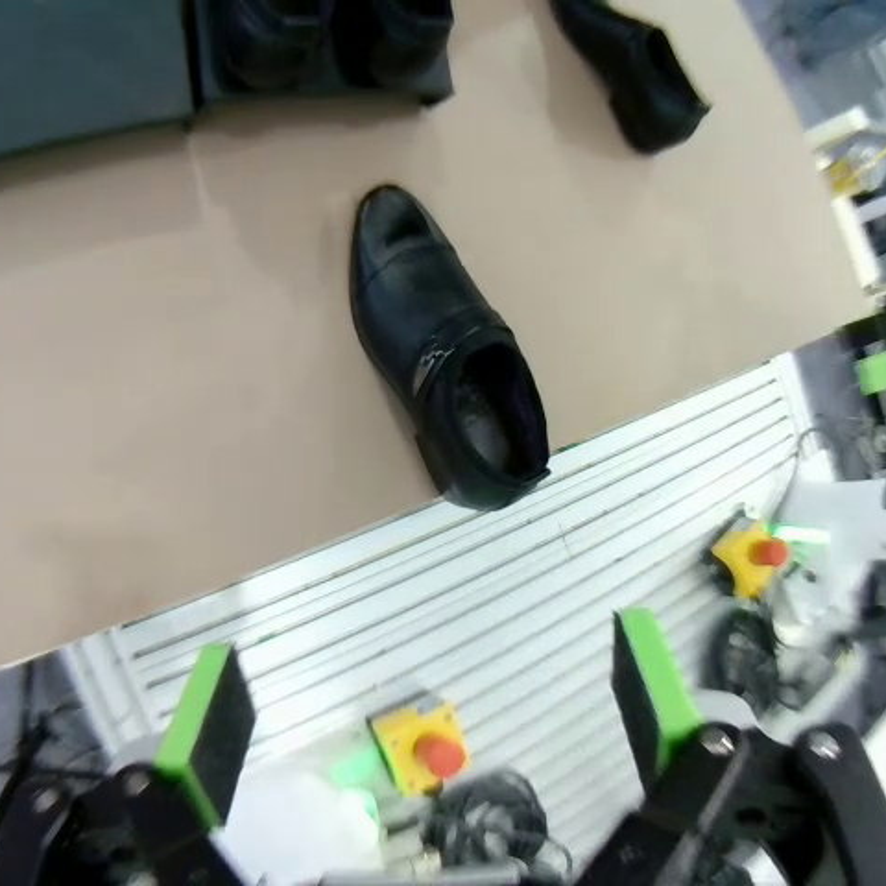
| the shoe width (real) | 0.105 m |
